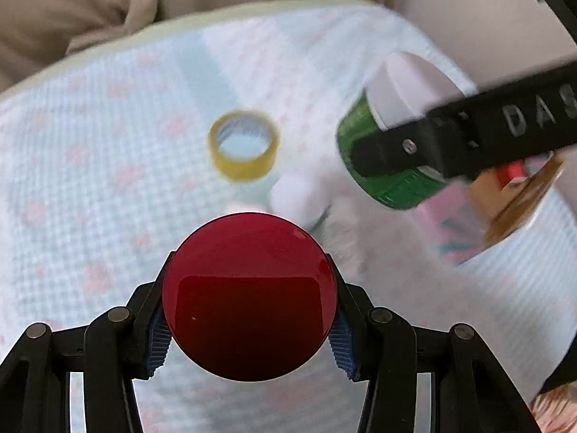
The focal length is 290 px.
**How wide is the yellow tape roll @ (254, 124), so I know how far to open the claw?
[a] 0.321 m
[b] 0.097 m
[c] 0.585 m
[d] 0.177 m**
b

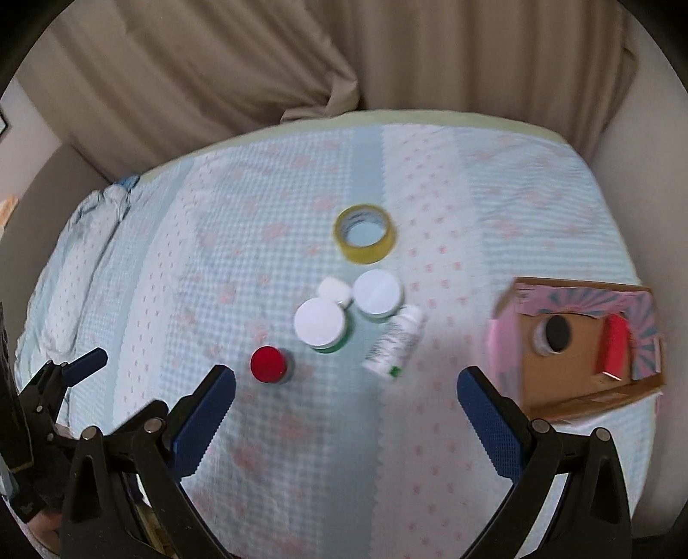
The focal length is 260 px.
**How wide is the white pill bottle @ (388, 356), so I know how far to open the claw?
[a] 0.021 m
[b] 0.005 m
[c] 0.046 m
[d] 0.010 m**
c

